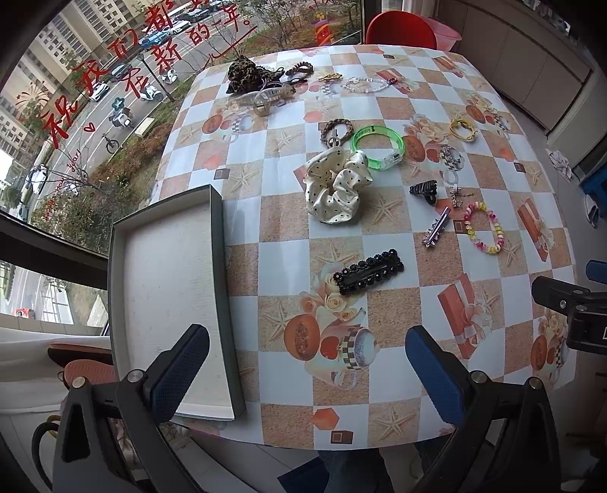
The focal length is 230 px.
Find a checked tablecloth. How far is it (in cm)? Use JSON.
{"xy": [395, 311], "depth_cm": 25.2}
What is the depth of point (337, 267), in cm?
27.5
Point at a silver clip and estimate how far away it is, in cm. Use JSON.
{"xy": [436, 227], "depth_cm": 25.9}
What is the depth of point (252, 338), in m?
0.268
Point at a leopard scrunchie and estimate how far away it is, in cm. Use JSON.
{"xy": [244, 74], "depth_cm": 35.6}
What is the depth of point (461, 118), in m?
0.304
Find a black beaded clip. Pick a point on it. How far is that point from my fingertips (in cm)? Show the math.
Where the fingertips would meet: at (305, 320), depth ≈ 13.1 cm
Black beaded clip: at (368, 271), depth ≈ 26.3 cm
Forward = object depth − fingertip depth = 26.3 − 13.1 = 13.2 cm
Right of the fingertips ≈ 7.1 cm
Down from the fingertips ≈ -2.0 cm
Distance = √(forward² + right² + down²) = √(13.2² + 7.1² + (-2.0)²) = 15.1 cm
